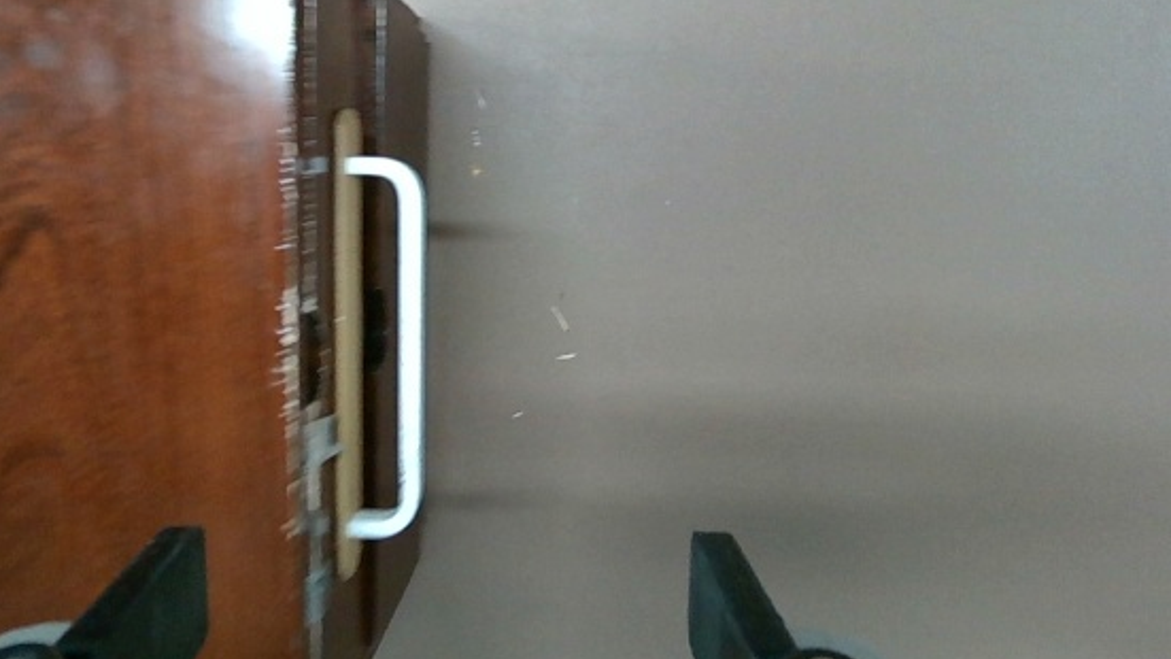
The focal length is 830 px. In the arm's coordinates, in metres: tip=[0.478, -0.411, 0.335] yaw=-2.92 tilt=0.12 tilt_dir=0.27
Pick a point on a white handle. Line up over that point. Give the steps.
White handle: at (370, 526)
Going straight down, the gripper lands at: (550, 287)
Gap right in the image: about -0.069 m
Gap up in the image: about -0.079 m
Image right, in the arm's axes = (cos(yaw), sin(yaw)) = (cos(-2.92), sin(-2.92)) = (-0.976, -0.220)
Image up, in the arm's axes = (-sin(yaw), cos(yaw)) = (0.220, -0.976)
Move = gap right * image right + gap up * image up = -0.069 * (-0.976, -0.220) + (-0.079) * (0.220, -0.976) = (0.050, 0.092) m
Goal = tip + move = (0.478, -0.411) + (0.050, 0.092) = (0.528, -0.319) m
Length of the move = sqrt(0.050^2 + 0.092^2) = 0.105 m
Lined up before the move (within 0.02 m)? 0.105 >= 0.02, so no
